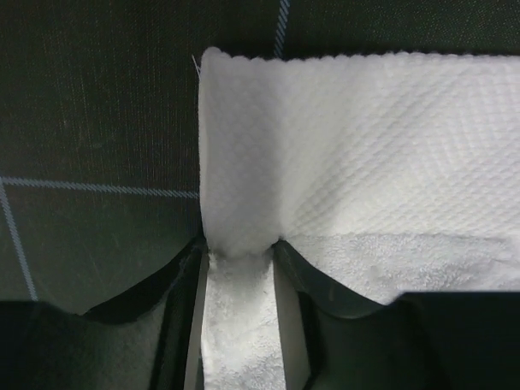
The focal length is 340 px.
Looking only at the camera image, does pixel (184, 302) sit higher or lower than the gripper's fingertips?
lower
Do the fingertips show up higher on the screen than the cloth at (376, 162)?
no
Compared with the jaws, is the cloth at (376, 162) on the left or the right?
right
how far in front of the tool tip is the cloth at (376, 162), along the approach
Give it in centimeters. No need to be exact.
1 centimeter
